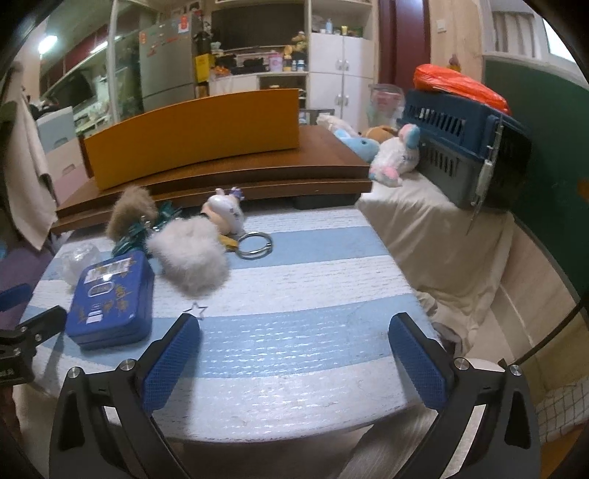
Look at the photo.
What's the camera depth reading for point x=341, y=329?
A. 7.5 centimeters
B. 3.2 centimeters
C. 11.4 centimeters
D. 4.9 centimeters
C.
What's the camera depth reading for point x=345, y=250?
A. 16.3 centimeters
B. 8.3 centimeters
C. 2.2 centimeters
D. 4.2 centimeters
A.
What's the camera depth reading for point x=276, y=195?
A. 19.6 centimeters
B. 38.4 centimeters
A.
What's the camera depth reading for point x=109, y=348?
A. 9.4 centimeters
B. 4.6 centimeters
A.
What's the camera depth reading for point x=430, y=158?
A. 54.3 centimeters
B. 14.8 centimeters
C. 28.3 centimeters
A.
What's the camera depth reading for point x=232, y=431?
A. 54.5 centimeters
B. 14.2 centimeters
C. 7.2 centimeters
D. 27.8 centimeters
C.
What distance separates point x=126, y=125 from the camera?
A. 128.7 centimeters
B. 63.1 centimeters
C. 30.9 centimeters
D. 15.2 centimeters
D.
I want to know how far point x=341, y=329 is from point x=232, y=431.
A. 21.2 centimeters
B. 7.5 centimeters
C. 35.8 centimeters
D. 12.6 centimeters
B.
